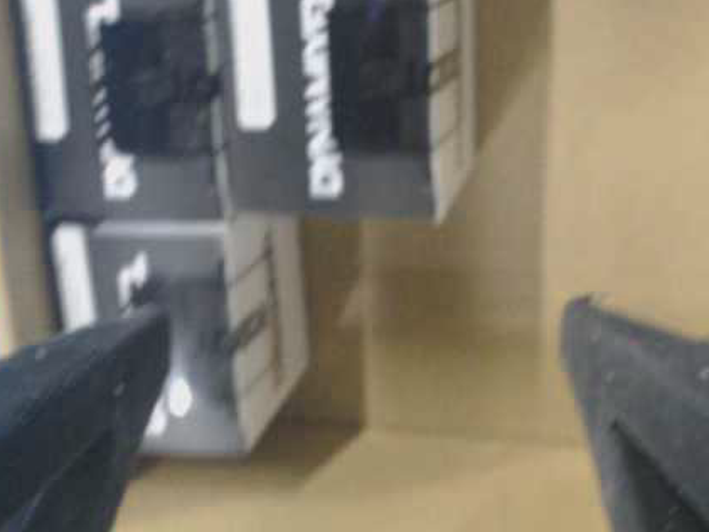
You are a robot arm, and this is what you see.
Is pixel <329, 182> more than 10 cm from where the picture was taken? (Y/N) Answer: Y
Quick one: depth of pixel <214, 47> in centimeters? Answer: 24.3
Is pixel <435, 435> more in the foreground than pixel <27, 19>? (Y/N) Answer: N
How far does the camera sit from pixel <5, 36> in centimeters? Answer: 24.9
Distance, pixel <37, 287> to pixel <27, 19> in centimeters? Answer: 6.3
I want to know how far pixel <37, 287> is from the camera. Measure in centimeters. Answer: 26.4
